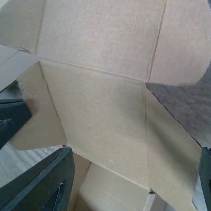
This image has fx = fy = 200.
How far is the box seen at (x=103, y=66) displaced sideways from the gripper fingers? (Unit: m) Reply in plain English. The sideways correction needed to align the end effector with the box seen at (x=103, y=66) is 0.021 m left.
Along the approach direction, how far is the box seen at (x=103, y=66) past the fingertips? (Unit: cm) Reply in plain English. Only counting the approach direction, the box seen at (x=103, y=66) is forward of the fingertip plane by 5.0 cm.
